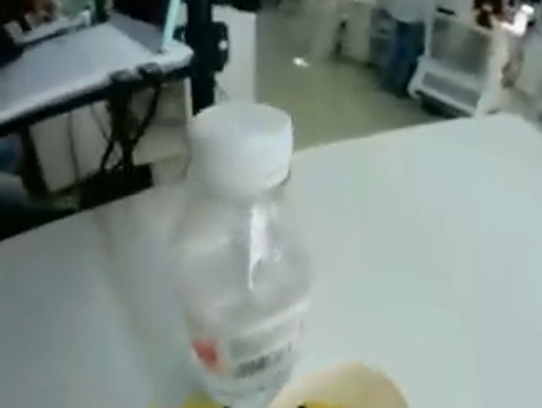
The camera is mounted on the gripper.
Estimate the camera's range to the surface at (377, 403). Measure in cm. A rough figure will do. Answer in a sentence. Answer: Relative to the camera, the surface at (377, 403) sits at a depth of 12 centimeters.
Tell me the distance from the camera to the paper cup located at (374, 390). Measure in cm. A rough figure will do. Answer in a sentence. Answer: From where the picture was taken, the paper cup located at (374, 390) is about 13 centimeters away.
how far away is the surface at (411, 375) from the camera in this shot
Measure in cm. A rough figure will do. Answer in a sentence. Answer: The camera depth at the surface at (411, 375) is 22 centimeters.
Say which is more distant from the camera: the surface at (249, 135) or the surface at (329, 88). Answer in a sentence. Answer: Comparing the surface at (249, 135) with the surface at (329, 88), the object at greater depth is the surface at (329, 88).
